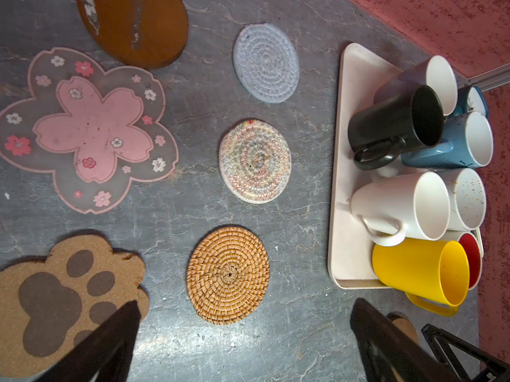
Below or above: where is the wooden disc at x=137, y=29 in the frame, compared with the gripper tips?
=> above
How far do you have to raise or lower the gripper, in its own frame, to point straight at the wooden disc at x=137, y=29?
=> up: 12.8 centimeters
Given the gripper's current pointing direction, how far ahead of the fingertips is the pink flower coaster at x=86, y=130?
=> 15.9 centimeters
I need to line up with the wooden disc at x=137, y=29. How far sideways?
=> left: 11.3 centimeters
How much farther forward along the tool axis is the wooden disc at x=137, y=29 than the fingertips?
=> 22.1 centimeters
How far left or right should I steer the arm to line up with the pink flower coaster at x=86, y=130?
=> left: 15.7 centimeters
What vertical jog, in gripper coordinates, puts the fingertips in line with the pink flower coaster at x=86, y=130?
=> up: 4.0 centimeters
